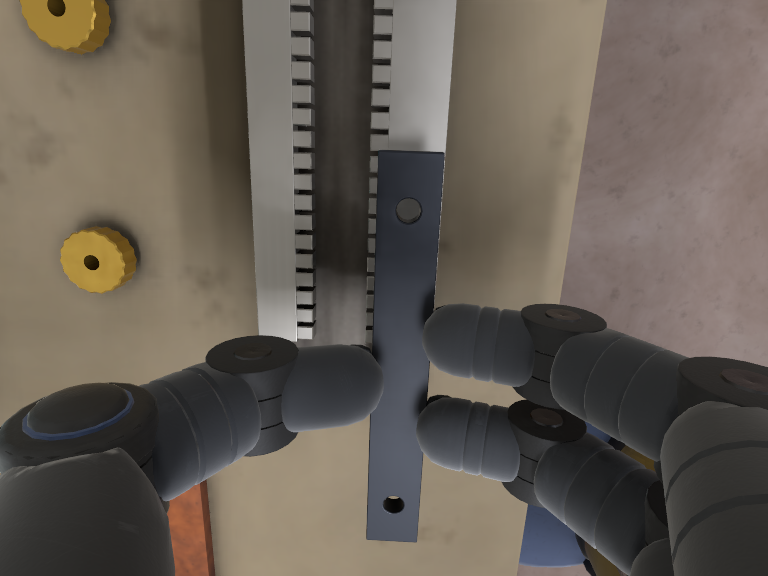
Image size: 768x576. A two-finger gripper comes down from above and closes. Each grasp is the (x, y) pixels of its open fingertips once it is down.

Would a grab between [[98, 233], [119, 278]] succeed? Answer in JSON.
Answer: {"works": false, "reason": "too_narrow"}

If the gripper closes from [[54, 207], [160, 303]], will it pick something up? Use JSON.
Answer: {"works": true}

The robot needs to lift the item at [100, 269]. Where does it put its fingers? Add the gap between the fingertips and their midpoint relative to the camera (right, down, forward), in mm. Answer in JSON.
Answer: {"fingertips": [[81, 202], [135, 306]], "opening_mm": 50, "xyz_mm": [-122, -14, 202]}

